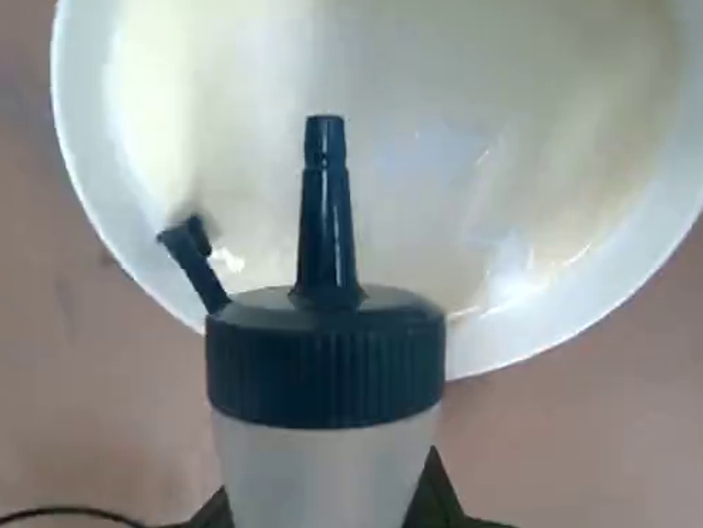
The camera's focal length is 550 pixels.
The photo places the dark blue cap near column 326, row 357 at a depth of 3.6in.
From the lens, the plate near column 557, row 165 is about 6.7in away.
From the viewpoint of this photo, the point at column 446, row 10 is 5.6in away.
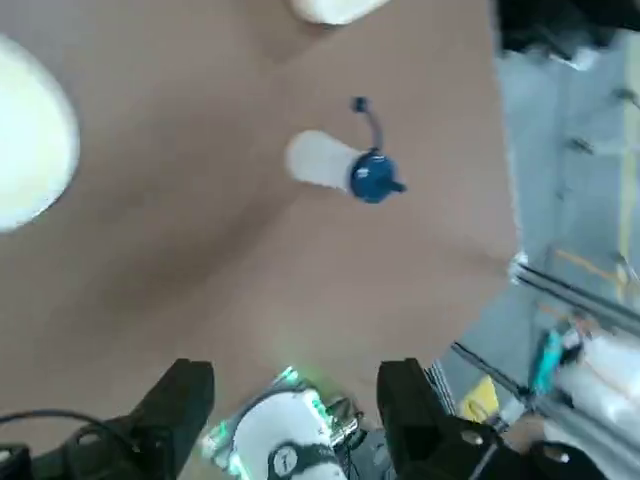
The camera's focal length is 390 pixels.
The photo places the point at column 520, row 162 at a depth of 79.3in.
From the lens, the bottle near column 322, row 160 is about 17.7in away.
From the viewpoint of this photo, the point at column 625, row 114 is 92.4in away.
